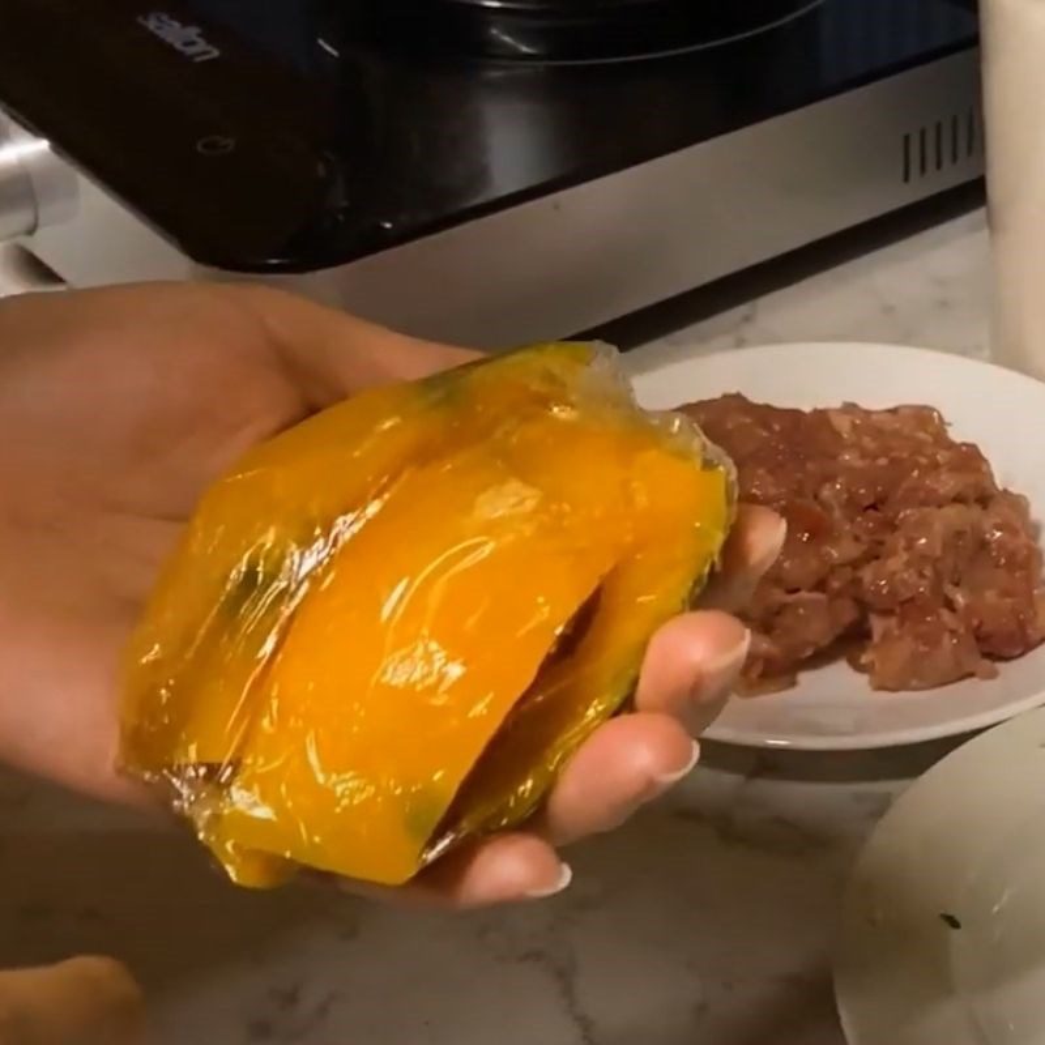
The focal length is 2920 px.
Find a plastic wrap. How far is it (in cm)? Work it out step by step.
Pixel: (414, 610)
Edges: (174, 798), (681, 417)
Span in pixels = √((681 - 174)² + (798 - 417)²) = 634 px
Real span ≈ 10.5 cm
Depth = focal length × real span / span in pixels = 2920 × 10.5 / 634 = 48.4 cm
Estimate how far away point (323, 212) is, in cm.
67.3
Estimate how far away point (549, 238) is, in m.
0.69
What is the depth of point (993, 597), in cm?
60.6
